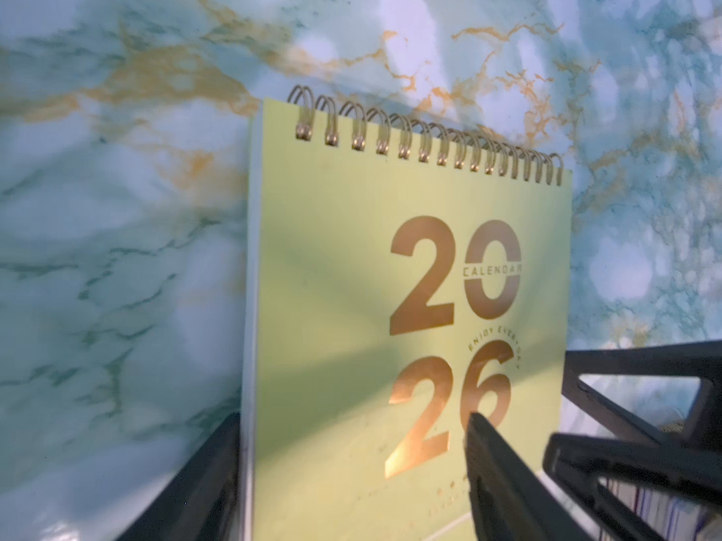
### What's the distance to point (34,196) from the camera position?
71 mm

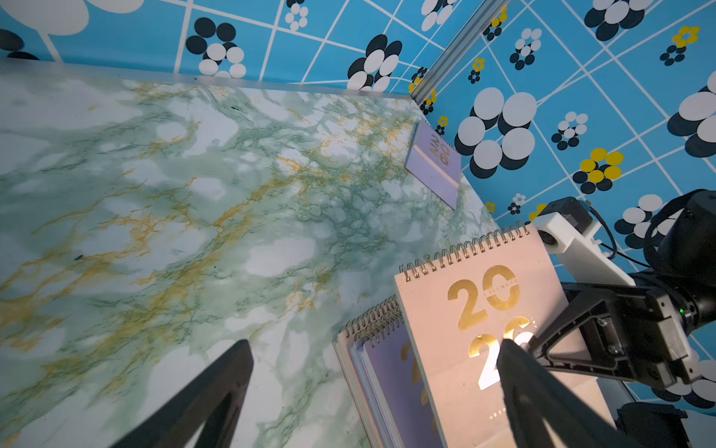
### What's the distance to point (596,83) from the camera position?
562 mm

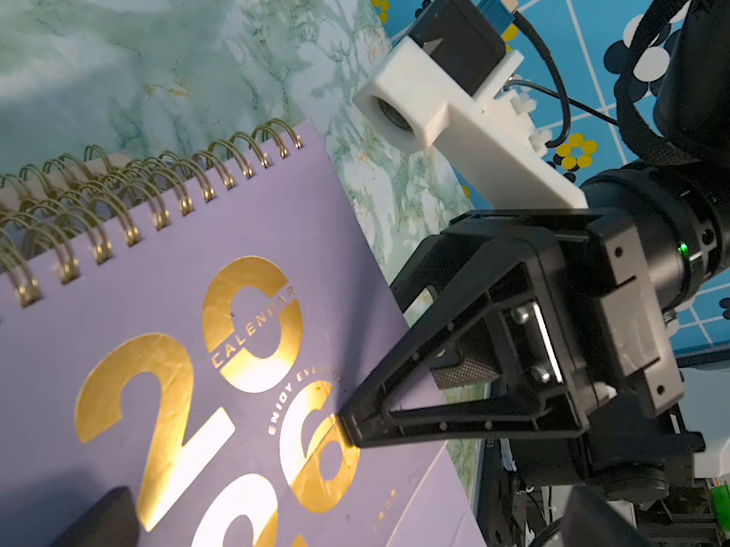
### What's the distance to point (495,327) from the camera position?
163 mm

